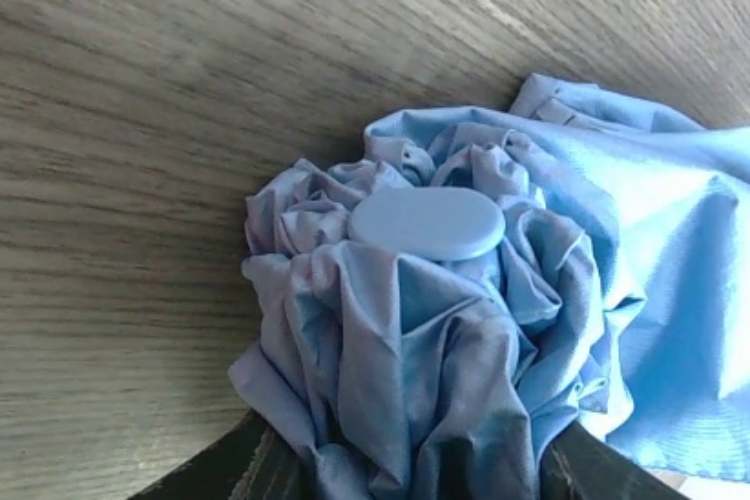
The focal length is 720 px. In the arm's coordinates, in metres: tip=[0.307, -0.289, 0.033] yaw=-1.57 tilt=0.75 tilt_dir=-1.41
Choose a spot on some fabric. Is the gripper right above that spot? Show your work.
Fabric: at (714, 296)
Where the gripper would land: (344, 326)
Gap right in the image: about 0.056 m
Gap up in the image: about 0.013 m
Image right, in the arm's axes = (cos(yaw), sin(yaw)) = (cos(-1.57), sin(-1.57)) = (0.001, -1.000)
Image up, in the arm's axes = (-sin(yaw), cos(yaw)) = (1.000, 0.001)
Move = gap right * image right + gap up * image up = 0.056 * (0.001, -1.000) + 0.013 * (1.000, 0.001) = (0.013, -0.056) m
Goal = tip + move = (0.307, -0.289) + (0.013, -0.056) = (0.320, -0.345) m
Length of the move = sqrt(0.013^2 + (-0.056)^2) = 0.057 m
Lined up (within 0.02 m)? 0.057 >= 0.02, so no
